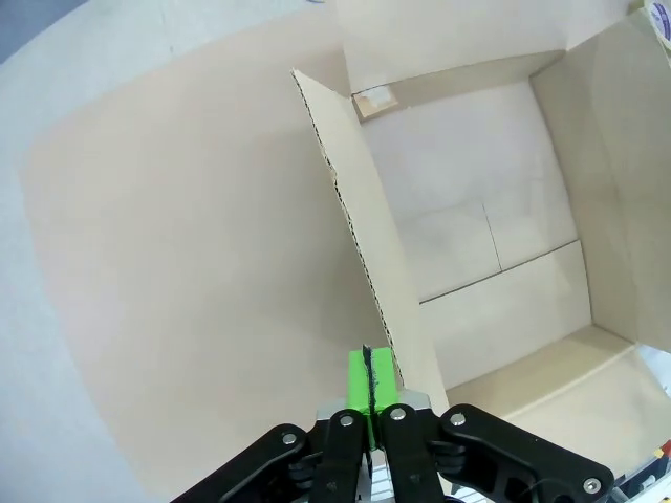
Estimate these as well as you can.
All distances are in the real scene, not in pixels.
The Euclidean distance from point (261, 52) to point (492, 228) measures 348 mm.
In this image, the depth of point (49, 198) is roughly 429 mm.
Point (261, 52) is at a depth of 405 mm.
Seen from the camera, point (285, 370) lies at a depth of 451 mm.
Seen from the camera, point (484, 375) lies at a depth of 444 mm.
Point (347, 344) sits 446 mm from the camera.
Between point (347, 344) and point (285, 370), the distance is 84 mm.
The depth of point (185, 270) is 437 mm.
